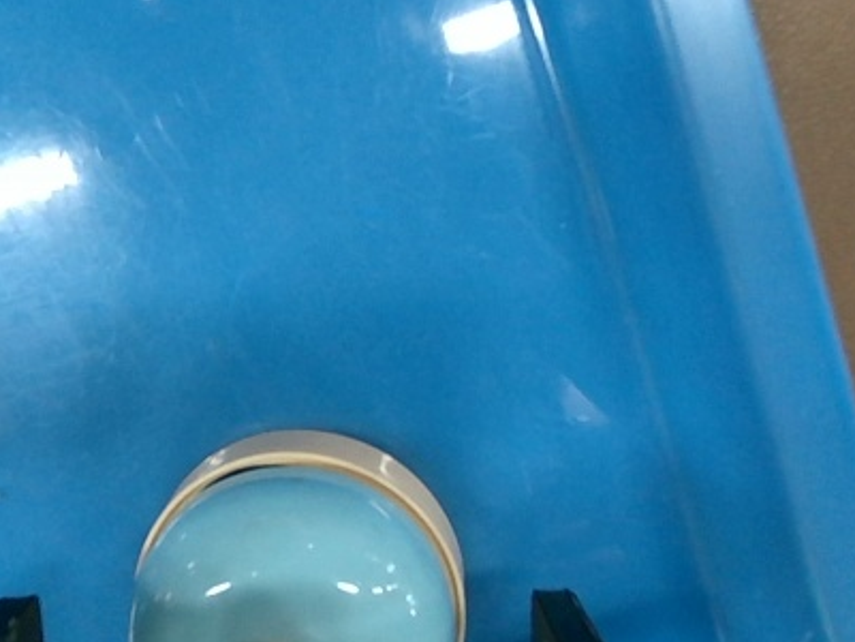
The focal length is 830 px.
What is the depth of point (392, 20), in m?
0.152
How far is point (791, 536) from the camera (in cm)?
13.3
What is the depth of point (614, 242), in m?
0.153
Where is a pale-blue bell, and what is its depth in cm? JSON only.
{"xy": [296, 615], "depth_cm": 13.5}
